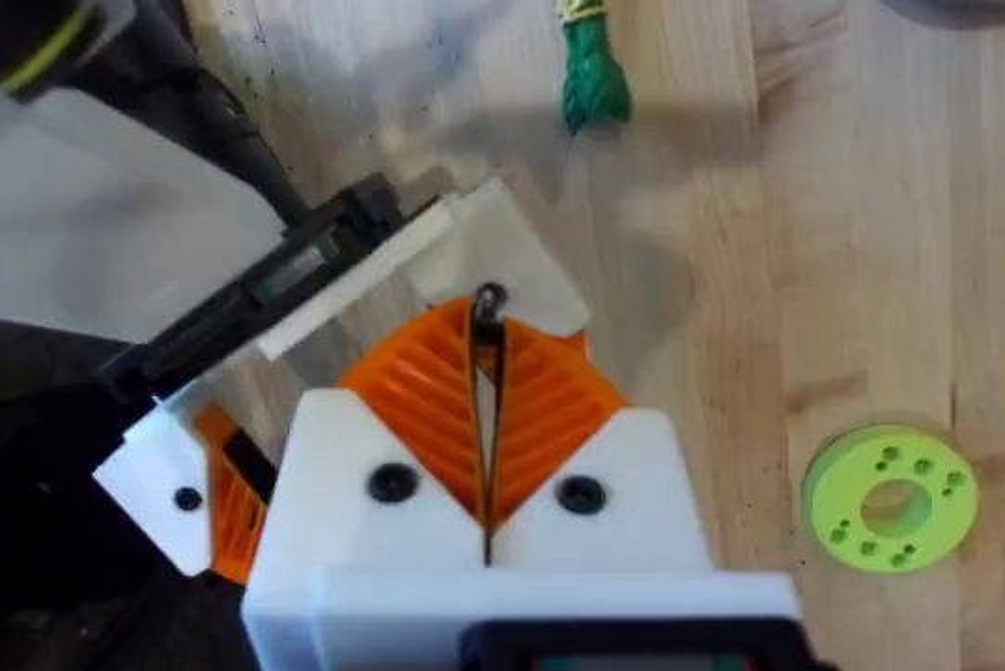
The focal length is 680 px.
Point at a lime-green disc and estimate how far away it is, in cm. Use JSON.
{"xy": [891, 496], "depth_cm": 40.2}
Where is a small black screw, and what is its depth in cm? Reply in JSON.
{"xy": [393, 483], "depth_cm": 13.8}
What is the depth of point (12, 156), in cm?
13.4
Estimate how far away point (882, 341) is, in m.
0.38
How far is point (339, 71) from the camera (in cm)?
37.0
